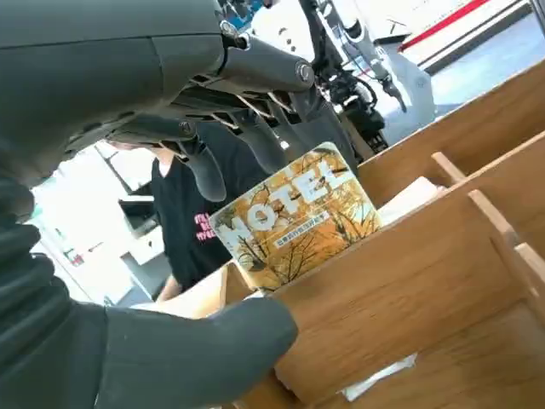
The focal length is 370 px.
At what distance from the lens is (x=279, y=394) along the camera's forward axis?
0.144 m

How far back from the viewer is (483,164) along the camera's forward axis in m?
0.142

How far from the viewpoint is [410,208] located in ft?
0.439

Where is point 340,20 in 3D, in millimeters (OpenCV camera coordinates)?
(339, -919, 1802)

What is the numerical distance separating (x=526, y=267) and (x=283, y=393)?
0.101 m

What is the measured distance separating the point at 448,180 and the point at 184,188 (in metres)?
0.633

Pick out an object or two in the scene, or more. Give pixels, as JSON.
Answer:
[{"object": "yellow card", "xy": [295, 218]}]

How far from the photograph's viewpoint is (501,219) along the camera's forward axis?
0.103m

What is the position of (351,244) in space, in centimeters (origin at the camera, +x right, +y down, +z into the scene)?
(2.9, 1.5, 13.3)

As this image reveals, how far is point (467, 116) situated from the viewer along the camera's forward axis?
138 millimetres

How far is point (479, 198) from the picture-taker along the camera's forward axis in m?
0.113

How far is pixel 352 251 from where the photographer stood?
12.7 cm

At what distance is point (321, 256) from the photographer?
0.136m
